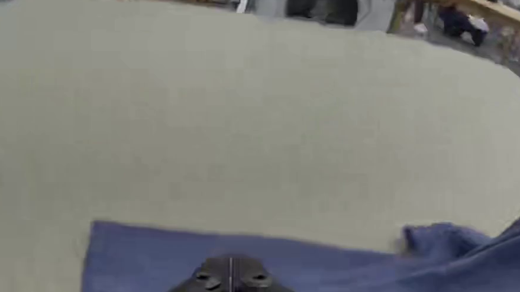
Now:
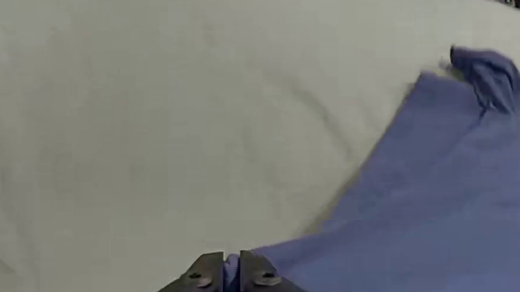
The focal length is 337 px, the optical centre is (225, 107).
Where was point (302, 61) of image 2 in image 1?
[110, 157]
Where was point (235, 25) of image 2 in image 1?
[57, 112]
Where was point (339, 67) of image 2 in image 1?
[153, 161]
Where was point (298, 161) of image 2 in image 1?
[57, 291]
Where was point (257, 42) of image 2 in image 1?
[70, 135]
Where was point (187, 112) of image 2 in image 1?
out of view
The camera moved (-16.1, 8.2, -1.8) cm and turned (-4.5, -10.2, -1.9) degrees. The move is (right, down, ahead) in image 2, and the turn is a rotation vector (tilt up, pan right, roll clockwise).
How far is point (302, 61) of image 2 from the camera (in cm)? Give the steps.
Match in image 1: (110, 157)
Lens distortion: too large to triangulate
Depth ~ 41.0 cm
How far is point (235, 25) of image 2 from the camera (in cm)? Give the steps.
Match in image 1: (57, 112)
Lens distortion: too large to triangulate
Depth ~ 46.6 cm
